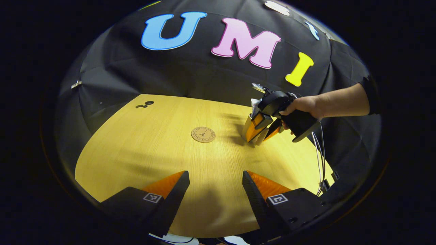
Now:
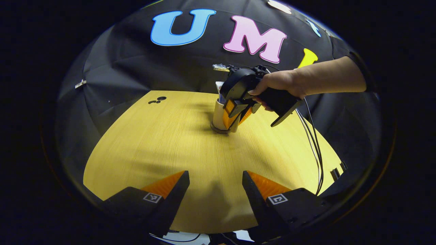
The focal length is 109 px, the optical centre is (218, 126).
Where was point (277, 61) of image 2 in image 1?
[269, 66]
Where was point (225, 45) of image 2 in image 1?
[213, 50]
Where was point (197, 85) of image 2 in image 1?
[185, 91]
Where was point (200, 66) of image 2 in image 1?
[188, 71]
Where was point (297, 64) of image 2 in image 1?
[290, 69]
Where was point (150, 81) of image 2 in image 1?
[140, 84]
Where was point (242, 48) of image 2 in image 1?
[231, 52]
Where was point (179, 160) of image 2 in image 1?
[155, 166]
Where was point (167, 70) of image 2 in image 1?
[157, 74]
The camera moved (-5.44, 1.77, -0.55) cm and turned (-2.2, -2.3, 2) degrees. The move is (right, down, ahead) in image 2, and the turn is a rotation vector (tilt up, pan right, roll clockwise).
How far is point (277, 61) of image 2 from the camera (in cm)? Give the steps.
Match in image 1: (269, 66)
Lens distortion: too large to triangulate
Estimated depth: about 46.1 cm
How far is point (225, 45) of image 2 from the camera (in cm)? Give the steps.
Match in image 1: (213, 50)
Lens distortion: too large to triangulate
Estimated depth: about 40.1 cm
